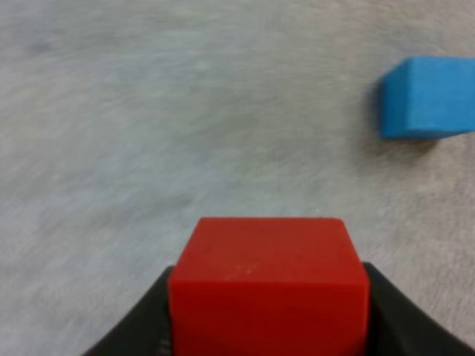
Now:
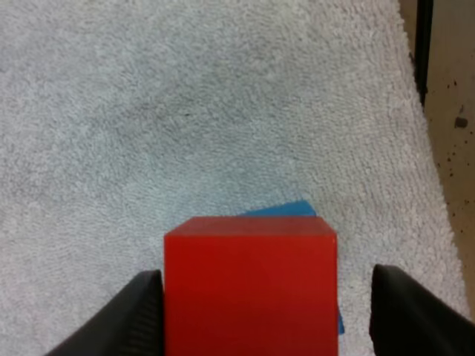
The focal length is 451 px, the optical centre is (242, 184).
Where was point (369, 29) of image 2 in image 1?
out of view
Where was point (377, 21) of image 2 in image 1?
out of view
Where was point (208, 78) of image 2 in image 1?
out of view
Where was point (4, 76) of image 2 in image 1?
out of view
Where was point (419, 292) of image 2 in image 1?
on the gripper
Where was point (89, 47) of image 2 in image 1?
out of view
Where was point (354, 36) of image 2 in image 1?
out of view
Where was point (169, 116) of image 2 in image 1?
out of view
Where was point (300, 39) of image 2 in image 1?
out of view
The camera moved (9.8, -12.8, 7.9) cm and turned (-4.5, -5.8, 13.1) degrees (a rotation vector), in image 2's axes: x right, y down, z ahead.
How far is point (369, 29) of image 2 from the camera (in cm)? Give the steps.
In image 1: out of view, so can't triangulate
Estimated depth ~ 17.4 cm
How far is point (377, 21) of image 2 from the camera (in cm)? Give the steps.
In image 1: out of view, so can't triangulate
Estimated depth ~ 17.4 cm
